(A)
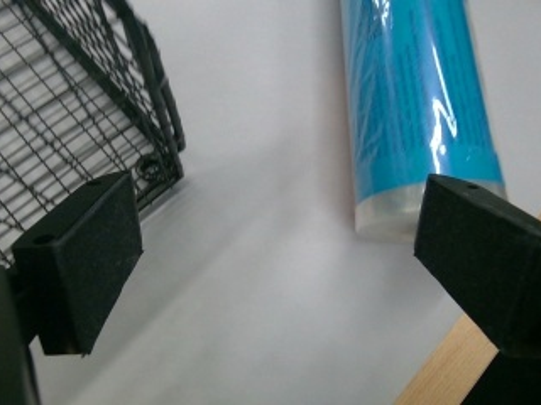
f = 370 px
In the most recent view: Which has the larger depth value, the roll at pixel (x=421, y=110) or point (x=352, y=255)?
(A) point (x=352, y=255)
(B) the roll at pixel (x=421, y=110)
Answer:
(A) point (x=352, y=255)
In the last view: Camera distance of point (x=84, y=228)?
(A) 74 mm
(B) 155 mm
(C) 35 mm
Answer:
(A) 74 mm
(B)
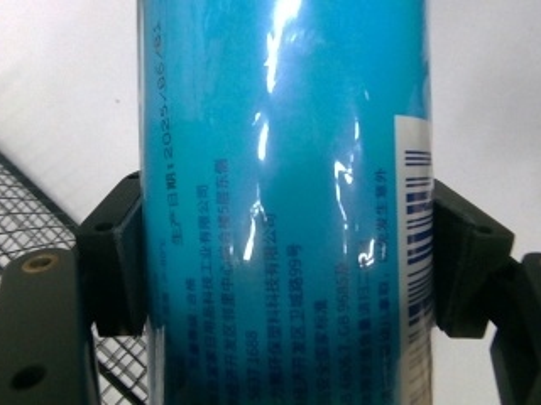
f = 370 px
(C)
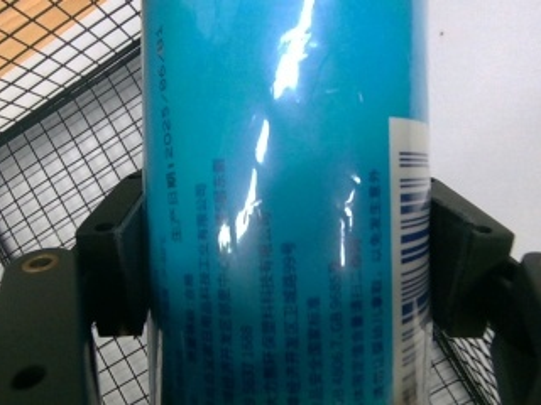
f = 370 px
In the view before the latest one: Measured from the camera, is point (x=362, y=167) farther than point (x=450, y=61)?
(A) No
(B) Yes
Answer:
(A) No
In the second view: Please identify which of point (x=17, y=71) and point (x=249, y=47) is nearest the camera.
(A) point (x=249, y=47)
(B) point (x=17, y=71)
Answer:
(A) point (x=249, y=47)
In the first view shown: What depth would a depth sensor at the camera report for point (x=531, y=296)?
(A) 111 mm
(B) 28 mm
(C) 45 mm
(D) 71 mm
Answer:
(D) 71 mm
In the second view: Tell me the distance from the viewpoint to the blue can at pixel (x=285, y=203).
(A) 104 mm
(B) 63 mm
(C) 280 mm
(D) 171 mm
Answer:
(B) 63 mm
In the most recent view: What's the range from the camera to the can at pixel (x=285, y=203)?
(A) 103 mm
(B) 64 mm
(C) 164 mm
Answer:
(B) 64 mm
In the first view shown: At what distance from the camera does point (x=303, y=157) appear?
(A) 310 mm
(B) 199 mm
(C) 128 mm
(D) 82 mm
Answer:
(B) 199 mm
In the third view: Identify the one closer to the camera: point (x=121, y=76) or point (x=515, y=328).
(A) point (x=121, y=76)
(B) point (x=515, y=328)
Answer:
(B) point (x=515, y=328)
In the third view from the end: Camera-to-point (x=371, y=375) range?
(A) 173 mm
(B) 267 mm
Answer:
(A) 173 mm
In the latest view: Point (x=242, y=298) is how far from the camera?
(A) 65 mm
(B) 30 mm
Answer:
(A) 65 mm
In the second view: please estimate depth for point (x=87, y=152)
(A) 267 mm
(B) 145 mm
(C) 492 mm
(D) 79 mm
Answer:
(A) 267 mm
